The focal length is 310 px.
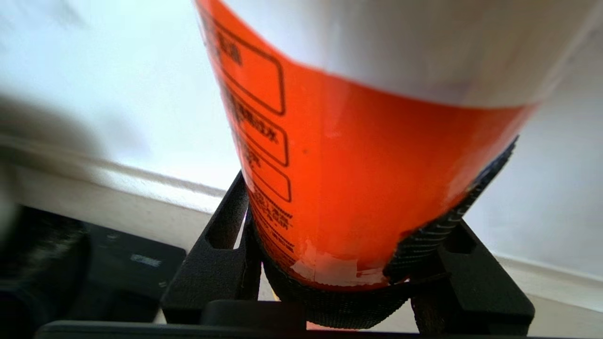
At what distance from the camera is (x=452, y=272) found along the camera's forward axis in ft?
0.230

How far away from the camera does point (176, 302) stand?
63mm

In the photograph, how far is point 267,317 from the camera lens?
58mm

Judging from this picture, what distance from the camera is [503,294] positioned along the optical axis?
0.217ft

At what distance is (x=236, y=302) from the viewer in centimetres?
6.1

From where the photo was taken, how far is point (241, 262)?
0.074m
